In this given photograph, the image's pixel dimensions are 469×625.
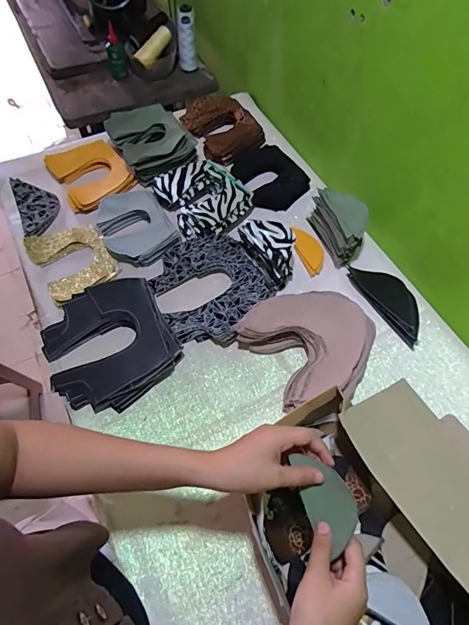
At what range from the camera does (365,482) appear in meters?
0.53

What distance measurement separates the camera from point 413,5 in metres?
0.51

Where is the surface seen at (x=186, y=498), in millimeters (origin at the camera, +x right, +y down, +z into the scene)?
(-64, 245, 530)

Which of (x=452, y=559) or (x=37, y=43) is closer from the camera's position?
(x=452, y=559)

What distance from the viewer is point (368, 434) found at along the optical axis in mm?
510

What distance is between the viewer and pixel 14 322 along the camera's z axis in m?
1.43

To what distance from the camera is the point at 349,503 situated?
0.40 metres

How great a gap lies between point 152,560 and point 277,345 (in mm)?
335

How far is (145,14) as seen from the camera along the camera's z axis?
101.5cm

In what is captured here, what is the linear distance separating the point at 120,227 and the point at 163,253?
0.367ft

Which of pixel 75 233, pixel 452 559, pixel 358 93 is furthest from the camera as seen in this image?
pixel 75 233

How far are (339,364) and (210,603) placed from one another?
34.4cm

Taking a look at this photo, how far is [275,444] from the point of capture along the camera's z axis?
1.295ft

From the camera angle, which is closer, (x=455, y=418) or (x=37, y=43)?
(x=455, y=418)

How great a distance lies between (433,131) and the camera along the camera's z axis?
562mm

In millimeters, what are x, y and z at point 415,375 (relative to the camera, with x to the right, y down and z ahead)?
(282, 99, 624)

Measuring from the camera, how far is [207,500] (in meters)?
0.53

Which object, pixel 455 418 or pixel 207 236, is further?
pixel 207 236

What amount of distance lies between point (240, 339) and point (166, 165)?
40.6 centimetres

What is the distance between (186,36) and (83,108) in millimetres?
299

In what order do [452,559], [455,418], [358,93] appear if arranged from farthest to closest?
[358,93], [455,418], [452,559]

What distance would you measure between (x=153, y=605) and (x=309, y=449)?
0.900 feet

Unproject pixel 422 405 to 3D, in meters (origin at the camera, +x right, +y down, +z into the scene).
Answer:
(0.279, 0.139, 0.596)
